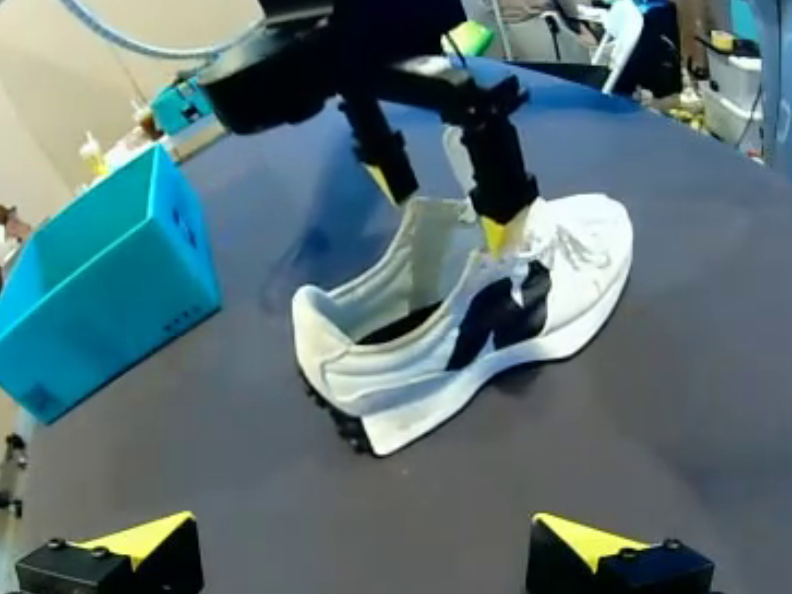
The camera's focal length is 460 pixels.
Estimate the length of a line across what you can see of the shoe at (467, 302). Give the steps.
Actual size ≈ 13.4 cm
Endpoints: (412, 200), (505, 371)
Apparent size = sqrt((505 - 412)^2 + (371 - 200)^2) = 195 px
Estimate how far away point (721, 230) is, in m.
0.34
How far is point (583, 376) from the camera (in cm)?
30.6
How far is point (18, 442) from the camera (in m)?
1.85
